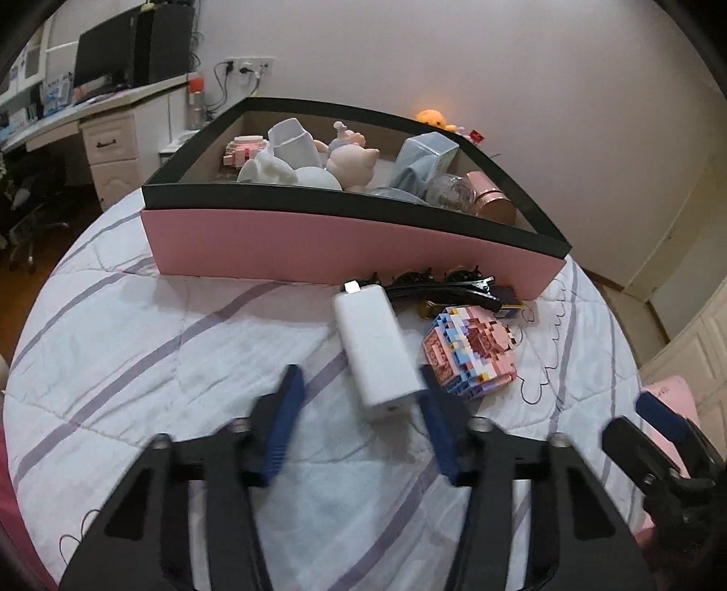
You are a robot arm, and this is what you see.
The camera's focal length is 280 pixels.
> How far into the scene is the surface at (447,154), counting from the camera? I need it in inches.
8.5 in
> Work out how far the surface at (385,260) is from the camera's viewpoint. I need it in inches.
6.0 in
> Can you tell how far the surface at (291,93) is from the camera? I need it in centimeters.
101.1 cm
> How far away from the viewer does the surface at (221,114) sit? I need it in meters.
0.192 m
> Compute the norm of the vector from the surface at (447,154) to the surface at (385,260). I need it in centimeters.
14.1 cm
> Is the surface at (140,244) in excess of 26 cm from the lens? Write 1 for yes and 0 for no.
0
